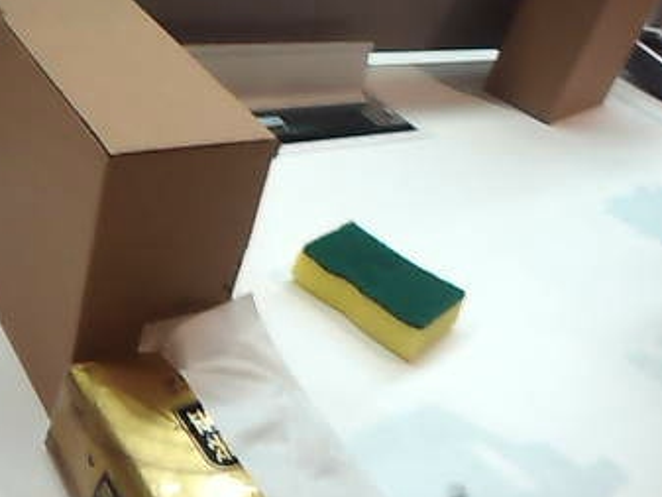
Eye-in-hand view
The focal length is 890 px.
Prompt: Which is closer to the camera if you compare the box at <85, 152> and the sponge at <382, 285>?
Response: box

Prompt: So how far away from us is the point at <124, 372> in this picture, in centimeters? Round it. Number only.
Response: 43

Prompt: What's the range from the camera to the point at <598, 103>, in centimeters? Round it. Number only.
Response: 116

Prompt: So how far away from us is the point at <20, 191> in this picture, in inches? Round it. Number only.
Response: 18

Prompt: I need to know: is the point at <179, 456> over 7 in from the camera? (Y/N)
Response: Y

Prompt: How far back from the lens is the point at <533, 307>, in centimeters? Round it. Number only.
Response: 72

